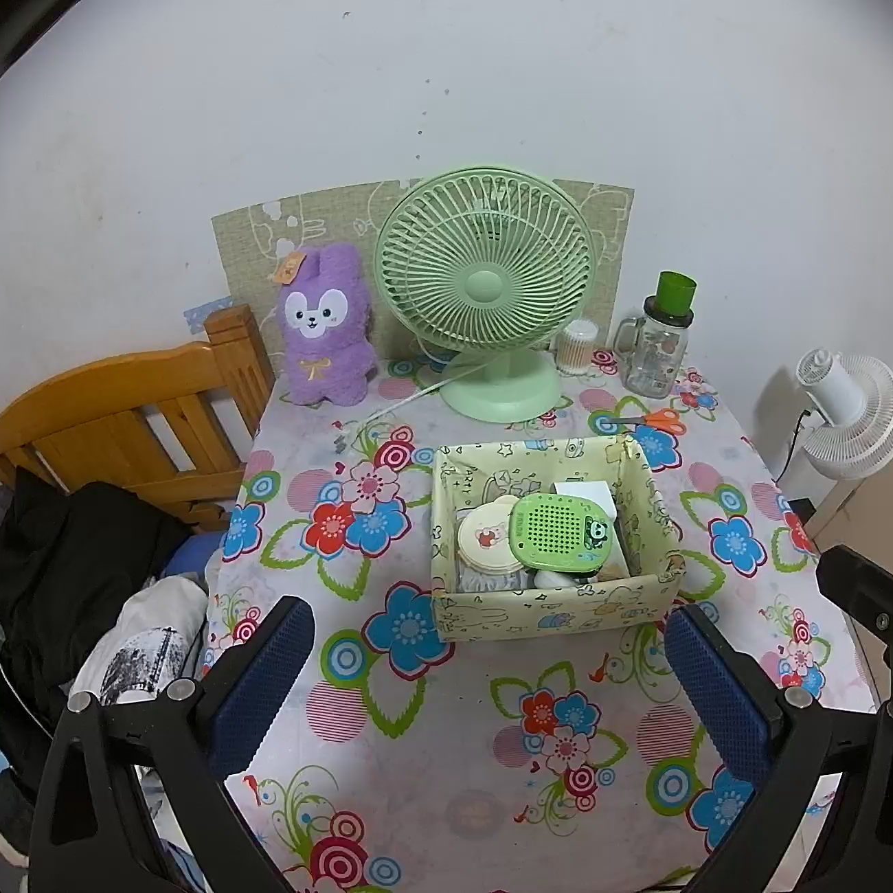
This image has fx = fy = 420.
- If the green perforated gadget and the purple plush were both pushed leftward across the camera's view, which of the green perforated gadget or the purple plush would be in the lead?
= the purple plush
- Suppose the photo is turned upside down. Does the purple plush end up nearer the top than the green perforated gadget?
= no
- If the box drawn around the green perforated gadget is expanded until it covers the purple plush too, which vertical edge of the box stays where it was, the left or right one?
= right
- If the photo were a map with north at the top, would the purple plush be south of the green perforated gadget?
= no
